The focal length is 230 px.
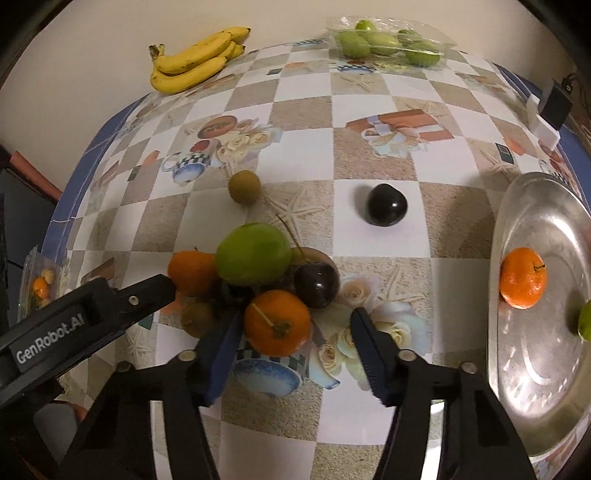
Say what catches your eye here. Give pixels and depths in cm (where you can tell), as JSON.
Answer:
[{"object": "green fruit", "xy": [584, 320]}, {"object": "short stem", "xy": [264, 315], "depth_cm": 10.8}, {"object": "round silver metal tray", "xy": [536, 369]}, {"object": "black glossy fruit", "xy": [387, 205], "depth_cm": 13.0}, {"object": "dark glossy plum", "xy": [317, 284], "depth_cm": 12.1}, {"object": "small brown round fruit", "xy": [244, 187], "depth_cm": 16.0}]

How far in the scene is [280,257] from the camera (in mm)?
122

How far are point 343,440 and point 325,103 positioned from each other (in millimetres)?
294

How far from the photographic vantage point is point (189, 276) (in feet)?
0.430

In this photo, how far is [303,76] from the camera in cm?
23.2

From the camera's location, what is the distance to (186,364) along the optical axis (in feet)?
0.224

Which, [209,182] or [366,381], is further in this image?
[209,182]

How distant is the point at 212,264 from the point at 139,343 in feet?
0.373

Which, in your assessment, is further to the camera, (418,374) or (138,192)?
(138,192)

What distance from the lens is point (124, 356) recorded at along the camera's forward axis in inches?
6.12

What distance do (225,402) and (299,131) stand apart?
0.767 feet

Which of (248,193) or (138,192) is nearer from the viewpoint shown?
(248,193)

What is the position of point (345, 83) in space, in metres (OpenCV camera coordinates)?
(0.062, -0.205, 0.209)

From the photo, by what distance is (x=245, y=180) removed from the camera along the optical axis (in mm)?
160

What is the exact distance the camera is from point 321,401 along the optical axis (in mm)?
117

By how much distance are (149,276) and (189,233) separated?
5.7 centimetres

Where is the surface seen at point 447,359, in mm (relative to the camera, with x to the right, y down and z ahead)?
(96, 66, 107)

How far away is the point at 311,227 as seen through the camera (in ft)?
0.517
